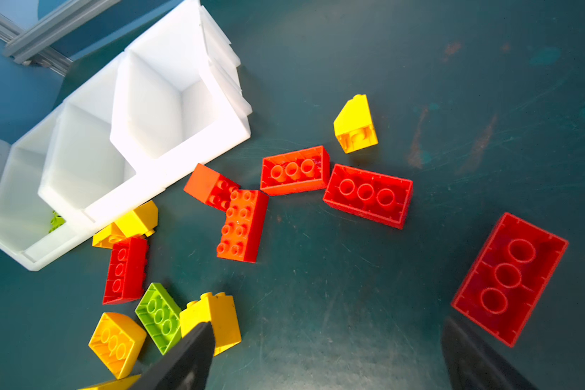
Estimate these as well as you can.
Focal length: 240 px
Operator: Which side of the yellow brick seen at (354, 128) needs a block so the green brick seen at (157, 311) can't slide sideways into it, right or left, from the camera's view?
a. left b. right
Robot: a.
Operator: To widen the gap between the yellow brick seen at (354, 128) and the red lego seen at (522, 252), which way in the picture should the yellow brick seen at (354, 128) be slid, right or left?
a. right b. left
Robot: b.
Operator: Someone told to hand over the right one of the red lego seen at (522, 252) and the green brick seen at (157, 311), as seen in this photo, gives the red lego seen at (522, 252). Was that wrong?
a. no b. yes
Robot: a.
